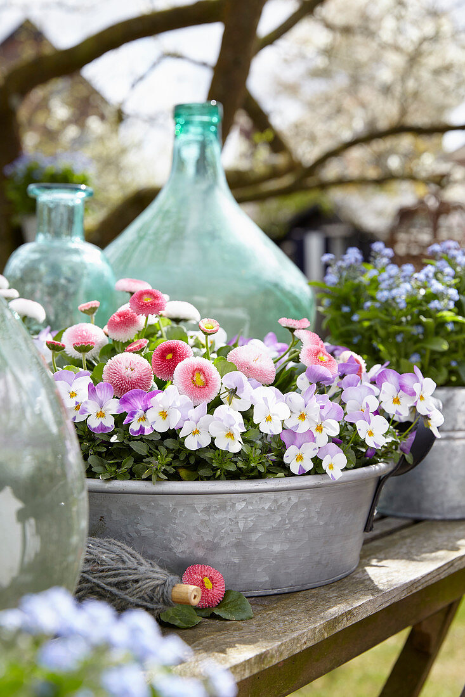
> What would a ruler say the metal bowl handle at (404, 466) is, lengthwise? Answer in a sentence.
The true length of the metal bowl handle at (404, 466), not its pixel size, is 13.7 cm.
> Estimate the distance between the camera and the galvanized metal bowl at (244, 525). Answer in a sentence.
The z-distance from the camera to the galvanized metal bowl at (244, 525) is 107.8 cm.
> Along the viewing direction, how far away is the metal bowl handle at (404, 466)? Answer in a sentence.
The estimated depth of the metal bowl handle at (404, 466) from the camera is 122.4 cm.
